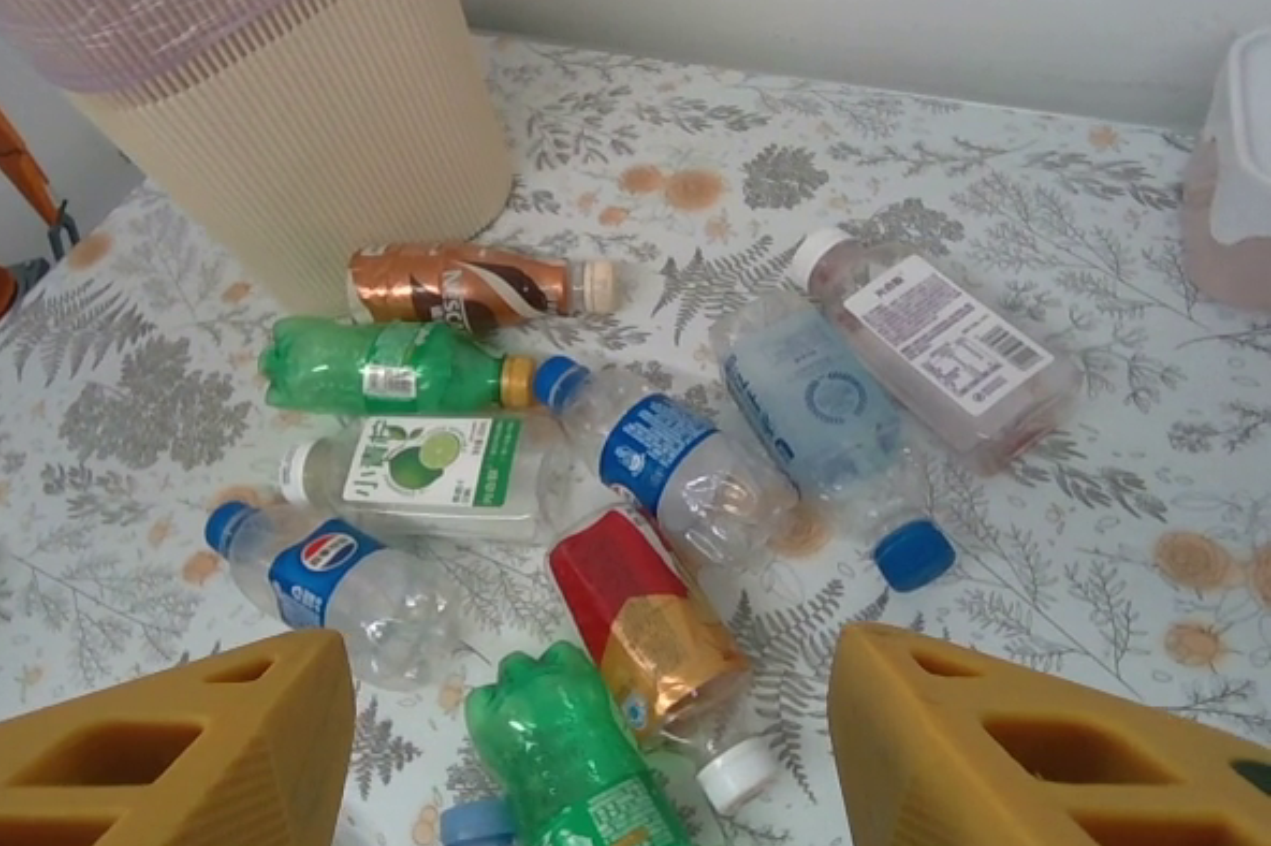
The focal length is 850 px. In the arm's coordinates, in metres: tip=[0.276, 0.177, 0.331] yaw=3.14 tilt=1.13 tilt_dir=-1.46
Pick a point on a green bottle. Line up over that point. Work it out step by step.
Green bottle: at (574, 761)
Spot straight below the gripper: below the image
Gap right in the image ≈ -0.068 m
Gap up in the image ≈ 0.049 m
Image right, in the arm's axes = (cos(yaw), sin(yaw)) = (cos(3.14), sin(3.14)) = (-1.000, 0.002)
Image up, in the arm's axes = (-sin(yaw), cos(yaw)) = (-0.002, -1.000)
Move = gap right × image right + gap up × image up = -0.068 × (-1.000, 0.002) + 0.049 × (-0.002, -1.000) = (0.068, -0.049) m
New position = tip + move = (0.276, 0.177) + (0.068, -0.049) = (0.344, 0.128) m
Distance to move = √(0.068² + (-0.049)²) = 0.084 m
Lined up already (within 0.02 m)? 0.084 ≥ 0.02, so no
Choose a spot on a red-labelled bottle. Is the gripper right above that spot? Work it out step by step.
Red-labelled bottle: at (649, 632)
Spot straight below the gripper: below the image
Gap right in the image ≈ -0.033 m
Gap up in the image ≈ 0.096 m
Image right, in the arm's axes = (cos(yaw), sin(yaw)) = (cos(3.14), sin(3.14)) = (-1.000, 0.002)
Image up, in the arm's axes = (-sin(yaw), cos(yaw)) = (-0.002, -1.000)
Move = gap right × image right + gap up × image up = -0.033 × (-1.000, 0.002) + 0.096 × (-0.002, -1.000) = (0.033, -0.096) m
New position = tip + move = (0.276, 0.177) + (0.033, -0.096) = (0.309, 0.081) m
Distance to move = √(0.033² + (-0.096)²) = 0.102 m
Lined up (within 0.02 m)? 0.102 ≥ 0.02, so no
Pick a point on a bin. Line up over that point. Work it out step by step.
Bin: at (265, 41)
Spot straight below the gripper: below the image
Gap right in the image ≈ -0.190 m
Gap up in the image ≈ 0.356 m
Image right, in the arm's axes = (cos(yaw), sin(yaw)) = (cos(3.14), sin(3.14)) = (-1.000, 0.002)
Image up, in the arm's axes = (-sin(yaw), cos(yaw)) = (-0.002, -1.000)
Move = gap right × image right + gap up × image up = -0.190 × (-1.000, 0.002) + 0.356 × (-0.002, -1.000) = (0.189, -0.356) m
New position = tip + move = (0.276, 0.177) + (0.189, -0.356) = (0.465, -0.179) m
Distance to move = √(0.189² + (-0.356)²) = 0.403 m
Lined up already (within 0.02 m)? 0.403 ≥ 0.02, so no
